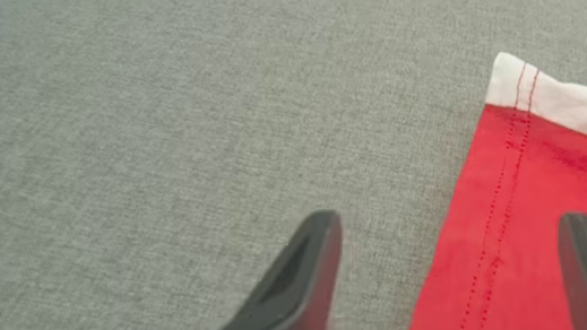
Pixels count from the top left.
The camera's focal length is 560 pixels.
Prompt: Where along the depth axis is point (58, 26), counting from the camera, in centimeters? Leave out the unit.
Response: 27.1

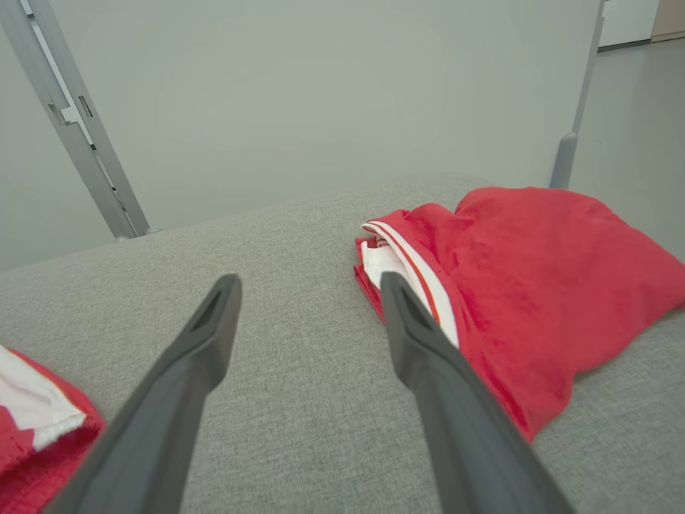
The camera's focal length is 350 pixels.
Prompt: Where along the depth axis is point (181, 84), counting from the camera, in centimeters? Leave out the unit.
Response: 56.5

